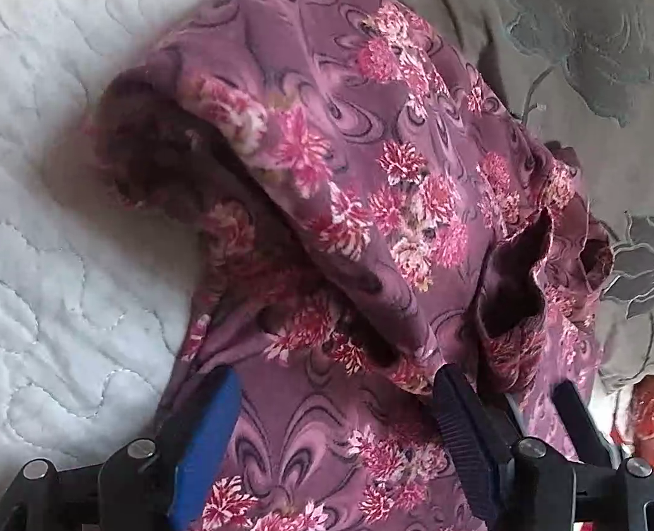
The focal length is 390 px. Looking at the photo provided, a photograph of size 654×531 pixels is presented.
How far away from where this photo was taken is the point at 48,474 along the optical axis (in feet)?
0.191

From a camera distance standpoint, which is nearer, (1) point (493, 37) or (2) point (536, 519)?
(2) point (536, 519)

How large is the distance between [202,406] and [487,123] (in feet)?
0.656

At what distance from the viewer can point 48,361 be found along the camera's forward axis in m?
0.067

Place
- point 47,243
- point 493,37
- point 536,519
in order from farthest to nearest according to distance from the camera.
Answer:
point 493,37 > point 47,243 > point 536,519

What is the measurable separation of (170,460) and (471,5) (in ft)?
1.086

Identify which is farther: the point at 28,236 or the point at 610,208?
the point at 610,208

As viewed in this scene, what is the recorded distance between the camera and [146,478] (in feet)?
0.203

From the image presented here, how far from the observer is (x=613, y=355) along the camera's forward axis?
0.413 m

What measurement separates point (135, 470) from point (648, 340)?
0.566 meters

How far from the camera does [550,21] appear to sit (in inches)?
9.34

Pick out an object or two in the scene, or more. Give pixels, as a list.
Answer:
- purple floral garment (356, 186)

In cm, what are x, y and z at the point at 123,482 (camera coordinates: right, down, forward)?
(-4.0, 4.2, 6.0)

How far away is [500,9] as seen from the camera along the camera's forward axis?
240mm

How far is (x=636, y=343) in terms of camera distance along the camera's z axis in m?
0.388

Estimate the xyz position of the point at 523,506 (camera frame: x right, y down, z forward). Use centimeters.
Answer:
(3.7, 4.6, 5.6)

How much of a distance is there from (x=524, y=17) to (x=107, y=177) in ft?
1.041

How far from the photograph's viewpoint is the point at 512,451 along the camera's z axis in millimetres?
71
